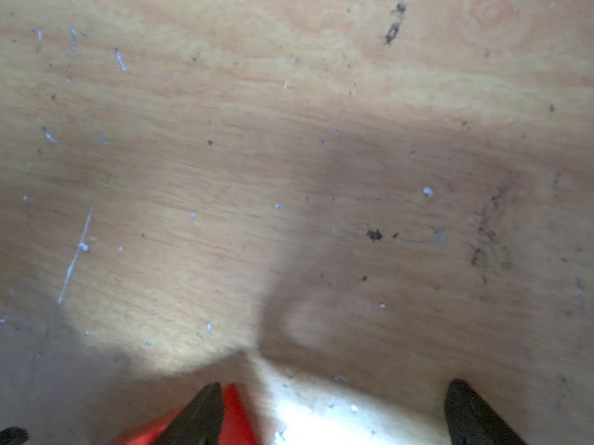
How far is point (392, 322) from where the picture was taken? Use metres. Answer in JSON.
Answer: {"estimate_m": 0.100}
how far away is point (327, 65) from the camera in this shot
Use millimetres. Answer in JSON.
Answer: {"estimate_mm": 113}
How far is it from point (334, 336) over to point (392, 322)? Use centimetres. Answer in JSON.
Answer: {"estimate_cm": 2.1}
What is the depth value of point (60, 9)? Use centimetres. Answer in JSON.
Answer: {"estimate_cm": 15.9}
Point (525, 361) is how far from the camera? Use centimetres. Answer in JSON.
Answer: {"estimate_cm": 8.7}
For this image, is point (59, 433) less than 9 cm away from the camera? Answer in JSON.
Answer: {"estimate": false}
